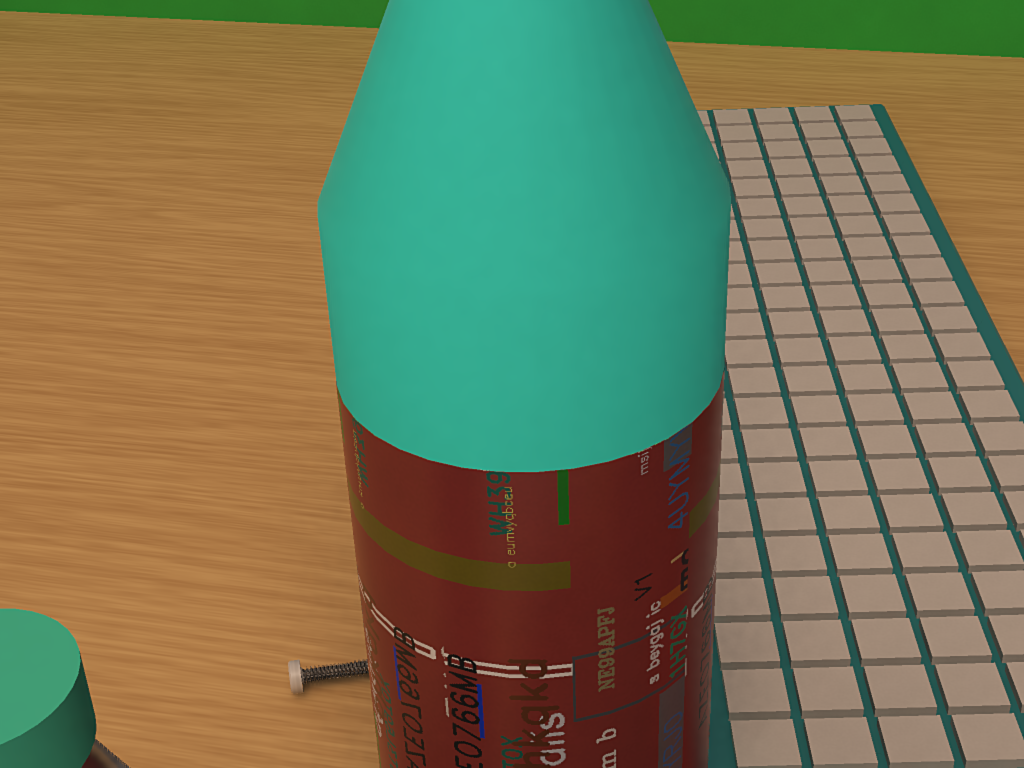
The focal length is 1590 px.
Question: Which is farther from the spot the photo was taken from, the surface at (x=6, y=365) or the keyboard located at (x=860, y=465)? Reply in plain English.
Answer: The surface at (x=6, y=365) is further.

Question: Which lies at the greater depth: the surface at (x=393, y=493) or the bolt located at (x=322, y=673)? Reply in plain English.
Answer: I'd go with the bolt located at (x=322, y=673).

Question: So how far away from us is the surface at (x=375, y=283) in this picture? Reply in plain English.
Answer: Roughly 27.2 centimeters from the viewpoint.

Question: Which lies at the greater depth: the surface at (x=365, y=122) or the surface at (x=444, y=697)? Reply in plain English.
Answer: The surface at (x=444, y=697) is deeper.

